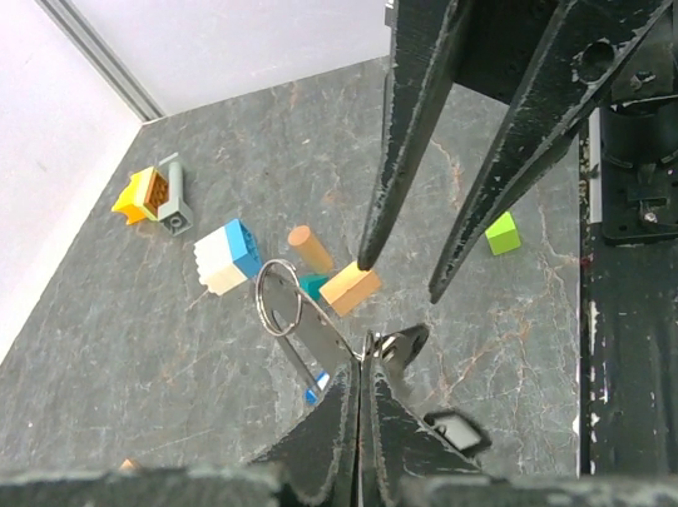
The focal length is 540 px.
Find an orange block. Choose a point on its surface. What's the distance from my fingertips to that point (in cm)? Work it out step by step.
Where the fingertips would meet: at (361, 370), depth ≈ 14.9 cm
Orange block: at (354, 284), depth ≈ 49.0 cm
Forward = object depth − fingertip depth = 49.0 − 14.9 = 34.1 cm
Right of the fingertips ≈ -1.1 cm
Down from the fingertips ≈ -3.4 cm
Straight-line distance = √(forward² + right² + down²) = √(34.1² + (-1.1)² + (-3.4)²) = 34.3 cm
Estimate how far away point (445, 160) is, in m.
0.57
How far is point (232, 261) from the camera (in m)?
0.57
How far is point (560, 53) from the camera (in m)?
0.13
